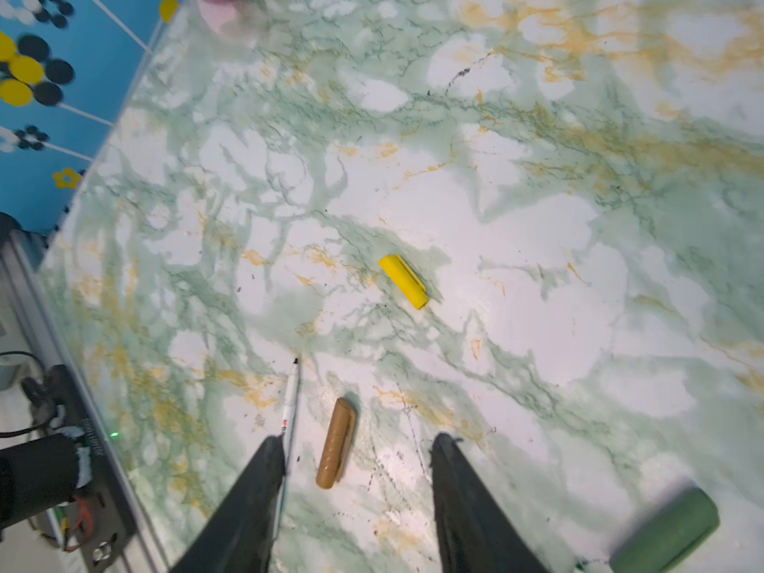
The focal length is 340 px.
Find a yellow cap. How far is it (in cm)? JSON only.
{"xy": [404, 281], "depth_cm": 23.1}
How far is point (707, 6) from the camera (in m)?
0.187
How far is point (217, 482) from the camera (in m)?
0.289
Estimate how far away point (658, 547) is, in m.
0.166
